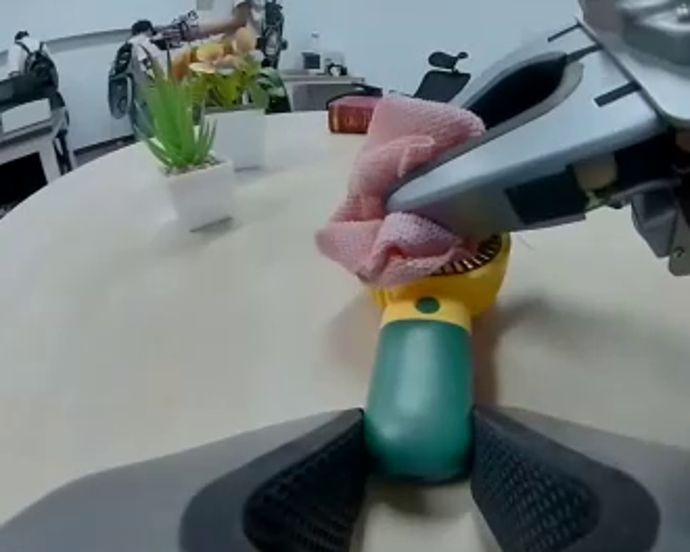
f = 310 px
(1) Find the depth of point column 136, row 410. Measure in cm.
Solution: The camera is 13 cm from point column 136, row 410.
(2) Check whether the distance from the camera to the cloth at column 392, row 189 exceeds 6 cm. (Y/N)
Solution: Y.
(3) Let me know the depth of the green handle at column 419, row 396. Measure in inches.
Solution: The camera is 4 in from the green handle at column 419, row 396.
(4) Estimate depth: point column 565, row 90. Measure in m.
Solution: The depth is 0.08 m.
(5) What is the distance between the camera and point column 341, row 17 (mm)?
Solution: Roughly 3010 mm from the viewpoint.
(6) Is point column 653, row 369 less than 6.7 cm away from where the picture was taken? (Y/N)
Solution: N.
